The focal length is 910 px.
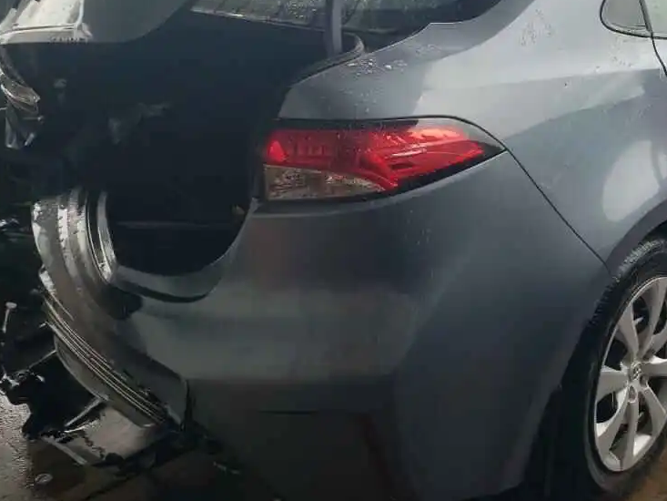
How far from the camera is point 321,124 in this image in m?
1.63

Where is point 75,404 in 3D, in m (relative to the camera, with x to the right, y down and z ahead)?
(-0.64, 0.38, 2.38)

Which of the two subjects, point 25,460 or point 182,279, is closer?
point 182,279

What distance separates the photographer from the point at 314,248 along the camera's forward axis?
164 centimetres

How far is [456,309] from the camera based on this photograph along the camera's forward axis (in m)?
1.68

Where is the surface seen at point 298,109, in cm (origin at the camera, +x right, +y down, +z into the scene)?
(-6, -25, 165)

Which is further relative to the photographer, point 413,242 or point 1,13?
point 1,13

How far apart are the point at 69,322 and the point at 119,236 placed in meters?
0.22

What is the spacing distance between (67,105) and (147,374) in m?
0.74

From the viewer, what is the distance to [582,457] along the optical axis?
2.05m

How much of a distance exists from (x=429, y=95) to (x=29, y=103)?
1107 millimetres

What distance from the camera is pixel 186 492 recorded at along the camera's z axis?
8.11 ft

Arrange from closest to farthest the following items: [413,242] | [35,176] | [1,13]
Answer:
[413,242], [1,13], [35,176]

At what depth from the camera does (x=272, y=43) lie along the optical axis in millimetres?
2181

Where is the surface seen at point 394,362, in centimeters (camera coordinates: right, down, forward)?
(11, 20, 165)

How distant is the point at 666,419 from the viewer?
236 cm

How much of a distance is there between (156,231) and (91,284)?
0.23 metres

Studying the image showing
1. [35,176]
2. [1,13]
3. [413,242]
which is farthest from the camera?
[35,176]

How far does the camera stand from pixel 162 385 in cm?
185

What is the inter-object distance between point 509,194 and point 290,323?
0.48 metres

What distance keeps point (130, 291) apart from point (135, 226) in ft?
0.94

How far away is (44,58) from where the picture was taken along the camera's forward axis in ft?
6.95
